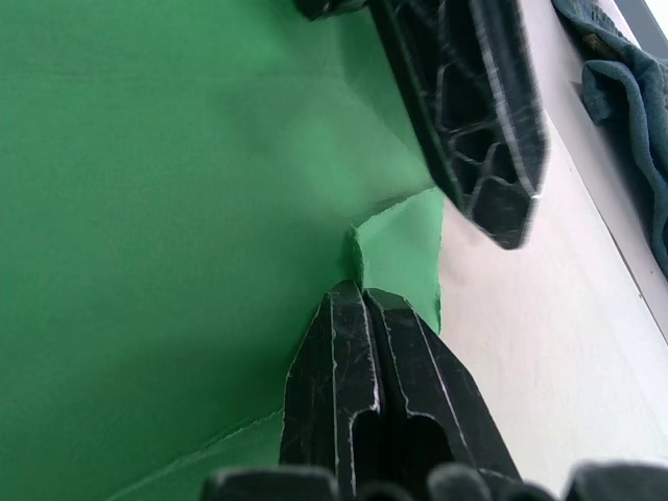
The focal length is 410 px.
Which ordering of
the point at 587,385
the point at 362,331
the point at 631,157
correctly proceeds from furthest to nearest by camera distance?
1. the point at 631,157
2. the point at 587,385
3. the point at 362,331

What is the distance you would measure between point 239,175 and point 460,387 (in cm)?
7.2

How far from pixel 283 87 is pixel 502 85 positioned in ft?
0.233

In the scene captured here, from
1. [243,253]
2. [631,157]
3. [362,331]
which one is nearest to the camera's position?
[362,331]

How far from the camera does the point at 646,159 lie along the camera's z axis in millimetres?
311

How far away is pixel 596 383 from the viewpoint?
0.196m

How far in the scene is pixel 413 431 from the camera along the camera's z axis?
0.058m

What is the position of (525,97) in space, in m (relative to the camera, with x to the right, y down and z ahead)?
(0.036, -0.028, 0.076)

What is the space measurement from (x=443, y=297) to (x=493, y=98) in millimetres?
85

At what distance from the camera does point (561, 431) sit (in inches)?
6.46

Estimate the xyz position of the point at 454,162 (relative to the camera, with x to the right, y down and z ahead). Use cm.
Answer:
(2.6, -1.8, 8.7)

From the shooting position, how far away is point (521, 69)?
75mm

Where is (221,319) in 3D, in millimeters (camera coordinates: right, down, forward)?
(-24, 16, 88)

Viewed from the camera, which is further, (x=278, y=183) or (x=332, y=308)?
(x=278, y=183)

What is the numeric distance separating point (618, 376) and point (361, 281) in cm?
18.8

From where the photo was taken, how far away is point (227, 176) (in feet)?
0.334

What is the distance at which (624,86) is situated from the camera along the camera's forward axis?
0.346m

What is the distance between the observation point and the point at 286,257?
0.103 m

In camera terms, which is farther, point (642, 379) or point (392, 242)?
point (642, 379)

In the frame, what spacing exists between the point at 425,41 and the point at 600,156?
0.315 meters

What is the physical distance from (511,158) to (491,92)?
13 mm

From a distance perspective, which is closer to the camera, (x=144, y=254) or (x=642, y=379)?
(x=144, y=254)

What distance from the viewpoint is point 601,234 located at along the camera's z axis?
0.890 ft
